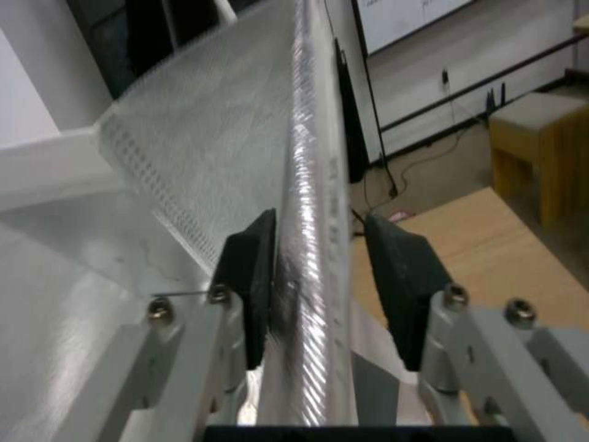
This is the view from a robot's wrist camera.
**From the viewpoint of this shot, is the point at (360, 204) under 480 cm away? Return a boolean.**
true

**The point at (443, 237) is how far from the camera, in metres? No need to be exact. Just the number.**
0.58

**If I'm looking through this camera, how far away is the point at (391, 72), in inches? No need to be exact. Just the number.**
97

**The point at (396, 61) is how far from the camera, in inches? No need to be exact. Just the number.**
95

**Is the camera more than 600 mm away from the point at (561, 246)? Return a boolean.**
true

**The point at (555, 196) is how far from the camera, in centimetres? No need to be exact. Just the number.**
143

